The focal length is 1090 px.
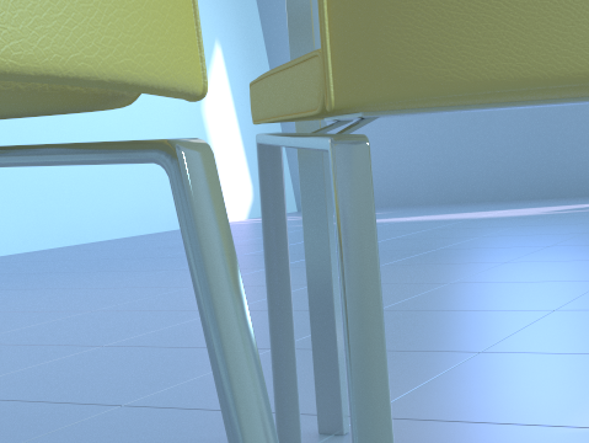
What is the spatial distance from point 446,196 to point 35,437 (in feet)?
15.7

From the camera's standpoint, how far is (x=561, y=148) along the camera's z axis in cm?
561

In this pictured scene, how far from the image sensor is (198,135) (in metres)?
5.69

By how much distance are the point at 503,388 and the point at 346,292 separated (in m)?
0.77

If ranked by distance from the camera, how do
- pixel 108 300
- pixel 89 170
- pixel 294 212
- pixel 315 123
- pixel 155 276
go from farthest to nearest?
1. pixel 294 212
2. pixel 89 170
3. pixel 155 276
4. pixel 108 300
5. pixel 315 123

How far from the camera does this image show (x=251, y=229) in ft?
16.5

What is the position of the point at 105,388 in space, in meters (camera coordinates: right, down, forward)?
(-0.27, 0.24, 1.57)

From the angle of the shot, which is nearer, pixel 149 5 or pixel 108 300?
pixel 149 5

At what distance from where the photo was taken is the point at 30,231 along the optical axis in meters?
4.68

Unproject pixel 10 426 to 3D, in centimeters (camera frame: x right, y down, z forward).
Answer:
(-35, 25, 138)

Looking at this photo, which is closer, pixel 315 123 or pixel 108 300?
pixel 315 123

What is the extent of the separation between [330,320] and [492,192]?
4753 mm

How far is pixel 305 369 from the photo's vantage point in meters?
1.58

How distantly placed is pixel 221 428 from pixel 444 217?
3.65 metres

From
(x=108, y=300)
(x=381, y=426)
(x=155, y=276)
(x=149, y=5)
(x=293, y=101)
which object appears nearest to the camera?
(x=149, y=5)

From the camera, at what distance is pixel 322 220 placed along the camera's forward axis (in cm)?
118

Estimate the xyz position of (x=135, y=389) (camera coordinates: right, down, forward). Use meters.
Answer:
(-0.22, 0.23, 1.54)

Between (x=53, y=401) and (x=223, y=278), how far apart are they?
112 cm

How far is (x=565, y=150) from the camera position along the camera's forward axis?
5603 mm

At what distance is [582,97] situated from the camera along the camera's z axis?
2.48ft

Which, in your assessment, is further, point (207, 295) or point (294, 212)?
point (294, 212)

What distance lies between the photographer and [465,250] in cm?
320

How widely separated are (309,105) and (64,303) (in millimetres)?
2050
